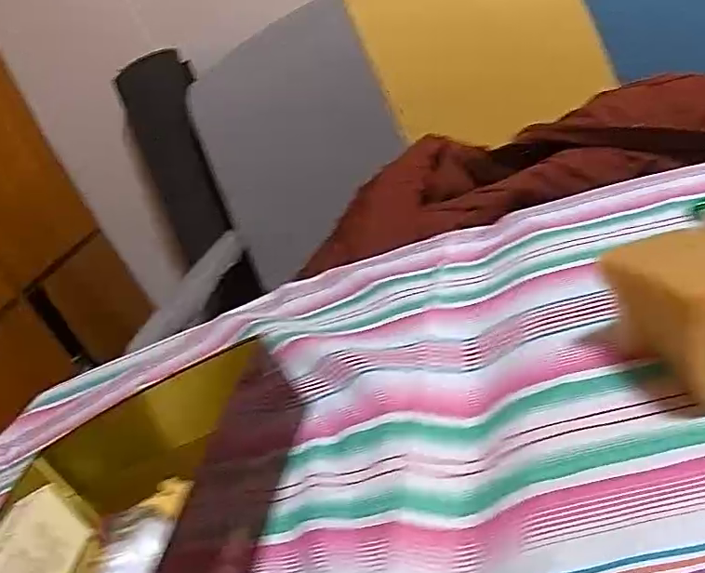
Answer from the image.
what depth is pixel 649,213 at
approximately 35 centimetres
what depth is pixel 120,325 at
approximately 141 centimetres
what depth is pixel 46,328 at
approximately 118 centimetres
